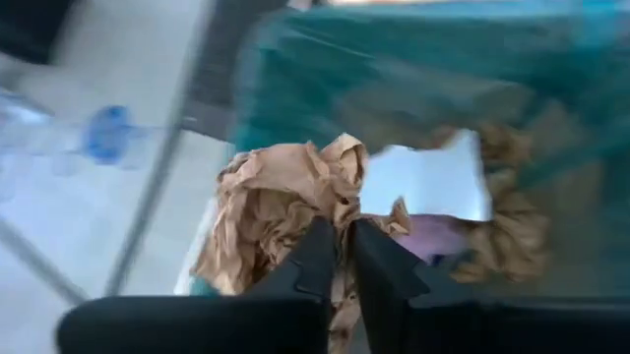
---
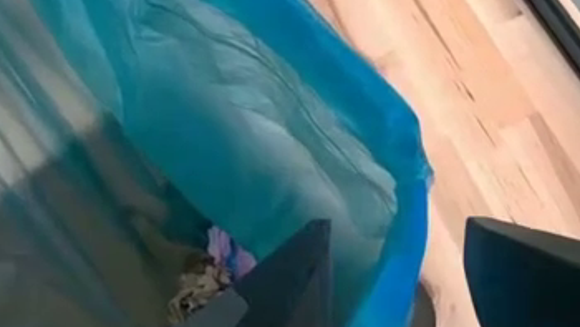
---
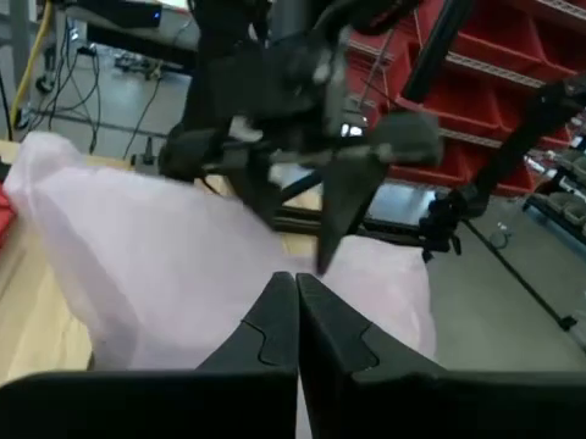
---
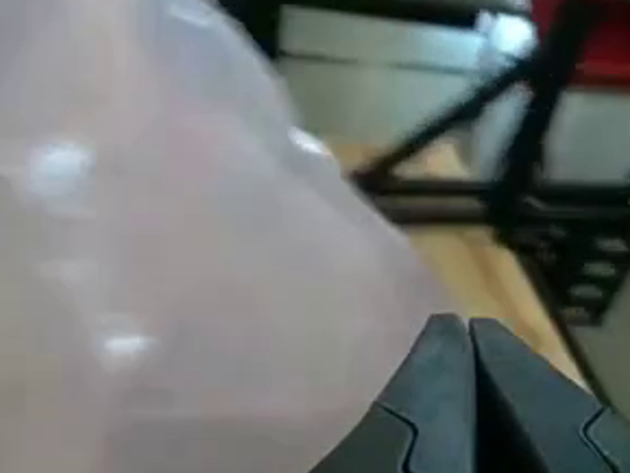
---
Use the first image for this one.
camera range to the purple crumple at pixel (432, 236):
0.22m
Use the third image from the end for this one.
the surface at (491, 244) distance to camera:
0.09m
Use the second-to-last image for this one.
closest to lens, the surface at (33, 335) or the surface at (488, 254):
The surface at (33, 335)
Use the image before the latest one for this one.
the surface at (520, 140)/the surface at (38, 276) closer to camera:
The surface at (38, 276)
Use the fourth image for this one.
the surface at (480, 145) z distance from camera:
0.94m
